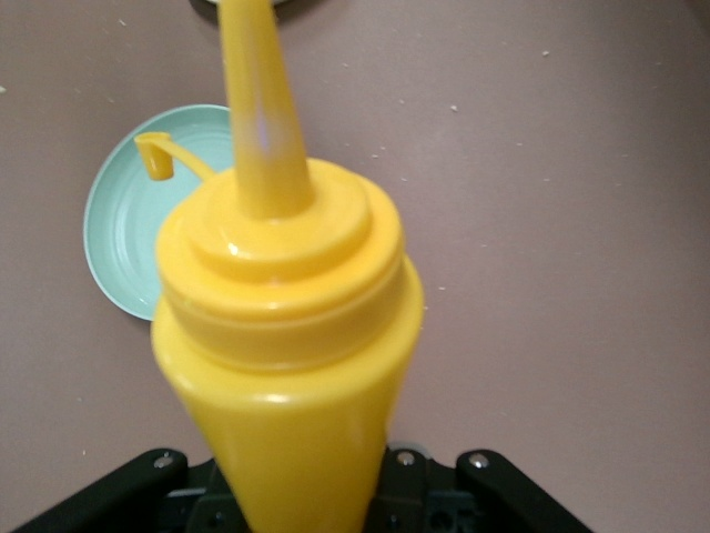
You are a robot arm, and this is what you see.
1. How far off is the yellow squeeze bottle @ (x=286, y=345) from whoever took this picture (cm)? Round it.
7cm
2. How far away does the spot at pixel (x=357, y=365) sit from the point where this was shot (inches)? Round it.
3in
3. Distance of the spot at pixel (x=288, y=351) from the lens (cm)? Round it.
7cm
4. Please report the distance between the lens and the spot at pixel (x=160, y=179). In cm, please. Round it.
39cm
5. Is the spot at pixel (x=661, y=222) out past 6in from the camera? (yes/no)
yes
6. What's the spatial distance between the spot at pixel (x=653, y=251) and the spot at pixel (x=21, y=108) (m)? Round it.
0.64m
